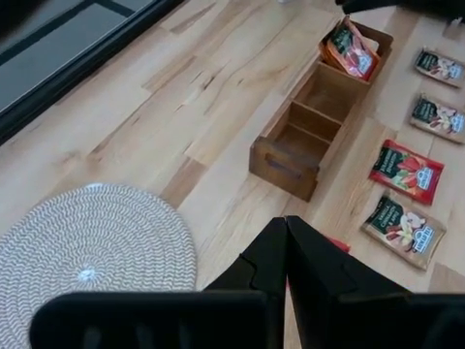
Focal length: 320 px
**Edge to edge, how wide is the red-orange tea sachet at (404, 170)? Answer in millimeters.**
About 73 mm

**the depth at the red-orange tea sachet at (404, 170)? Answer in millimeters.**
About 373 mm

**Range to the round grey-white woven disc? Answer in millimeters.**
About 309 mm

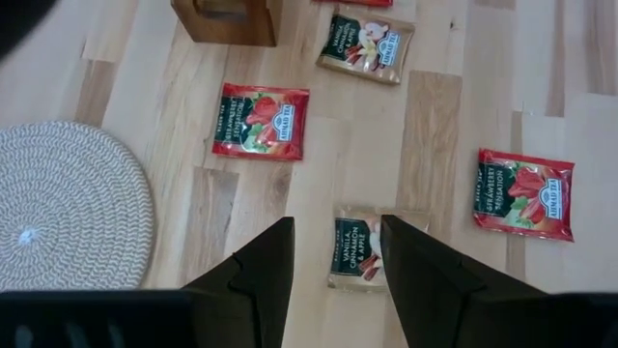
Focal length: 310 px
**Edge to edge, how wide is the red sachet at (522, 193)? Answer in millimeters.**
About 74 mm

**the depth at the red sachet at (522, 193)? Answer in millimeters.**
About 248 mm

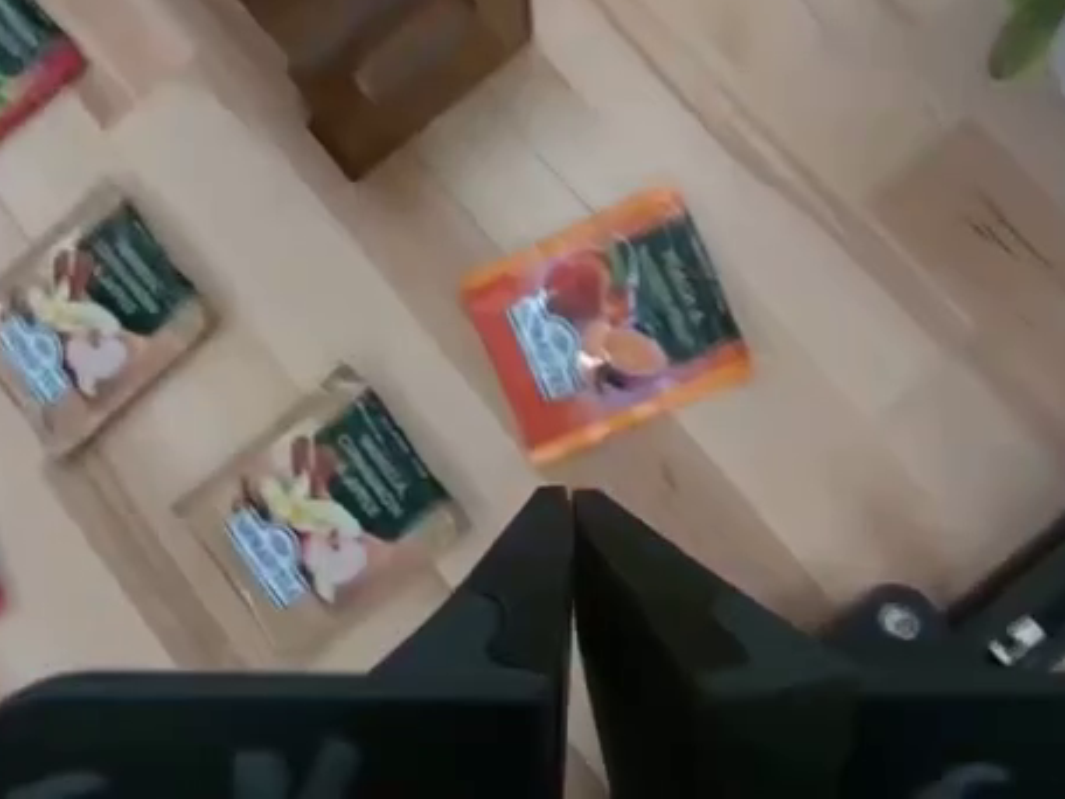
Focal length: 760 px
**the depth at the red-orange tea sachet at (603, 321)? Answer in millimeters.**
About 239 mm

